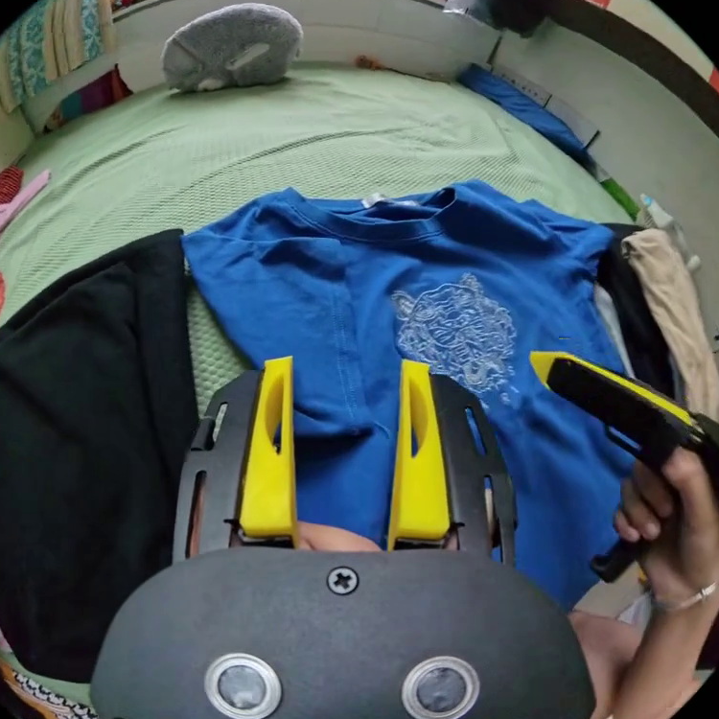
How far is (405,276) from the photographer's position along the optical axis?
0.950 feet

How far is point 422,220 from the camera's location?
301 mm

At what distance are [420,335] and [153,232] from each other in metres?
0.369

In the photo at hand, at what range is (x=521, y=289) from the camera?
32.7cm

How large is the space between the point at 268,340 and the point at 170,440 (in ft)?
0.378

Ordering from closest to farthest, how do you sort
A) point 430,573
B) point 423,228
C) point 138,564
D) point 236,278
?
point 430,573, point 138,564, point 236,278, point 423,228

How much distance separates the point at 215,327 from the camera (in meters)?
0.241

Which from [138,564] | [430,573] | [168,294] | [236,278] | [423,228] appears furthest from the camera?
[423,228]

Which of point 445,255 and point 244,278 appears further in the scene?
point 445,255

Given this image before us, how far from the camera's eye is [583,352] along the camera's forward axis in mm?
307

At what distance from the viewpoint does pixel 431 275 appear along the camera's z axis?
0.997 ft

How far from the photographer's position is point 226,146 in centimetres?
38.5

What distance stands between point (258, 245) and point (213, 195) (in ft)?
0.556

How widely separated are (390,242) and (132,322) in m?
0.274

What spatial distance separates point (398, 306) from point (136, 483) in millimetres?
281

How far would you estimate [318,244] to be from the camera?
26.5 cm

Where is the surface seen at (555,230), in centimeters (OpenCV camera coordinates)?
(34.6, -23.1, 37.3)

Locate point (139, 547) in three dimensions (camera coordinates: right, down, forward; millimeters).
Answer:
(-148, 125, 114)

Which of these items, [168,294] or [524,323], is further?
[524,323]

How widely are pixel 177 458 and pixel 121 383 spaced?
7.4cm

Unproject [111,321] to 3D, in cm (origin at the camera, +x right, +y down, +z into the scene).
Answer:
(-20.7, -3.6, 16.6)

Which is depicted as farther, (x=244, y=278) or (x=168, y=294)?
(x=244, y=278)

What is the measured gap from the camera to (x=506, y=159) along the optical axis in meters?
0.542
